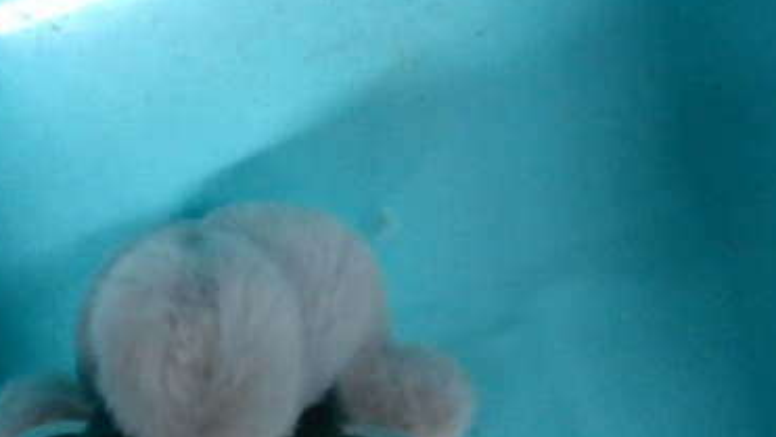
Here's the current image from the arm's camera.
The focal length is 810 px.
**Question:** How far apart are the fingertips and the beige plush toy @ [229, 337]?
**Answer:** Approximately 0.039 meters.

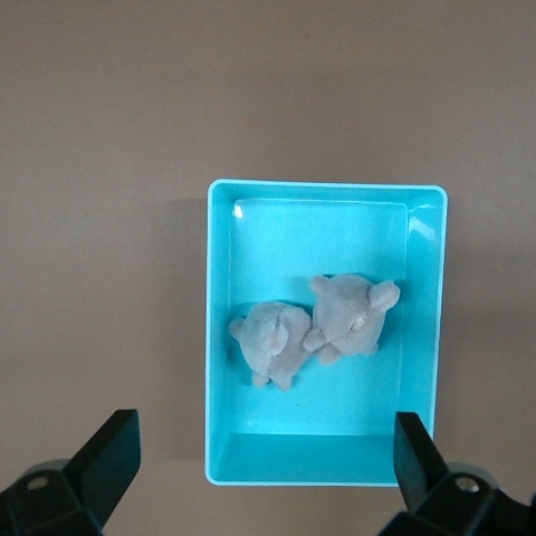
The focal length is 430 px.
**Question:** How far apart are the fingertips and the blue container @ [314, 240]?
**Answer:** Approximately 0.393 meters.

